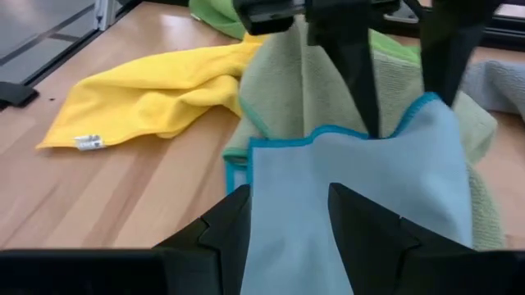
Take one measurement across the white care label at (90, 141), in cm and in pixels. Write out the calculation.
Actual span ≈ 2.3 cm
Opposite edges: (75, 144), (102, 140)
Span in pixels = √((102 − 75)² + (144 − 140)²) = 27 px
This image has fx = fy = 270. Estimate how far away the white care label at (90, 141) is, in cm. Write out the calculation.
Depth = focal length × actual span ÷ span in pixels = 270 × 2.3 ÷ 27 = 23.0 cm
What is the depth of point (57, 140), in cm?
23.4
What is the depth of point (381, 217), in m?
0.07
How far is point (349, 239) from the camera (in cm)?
8.5
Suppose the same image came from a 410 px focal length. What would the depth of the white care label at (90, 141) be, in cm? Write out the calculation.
Depth = focal length × actual span ÷ span in pixels = 410 × 2.3 ÷ 27 = 34.9 cm
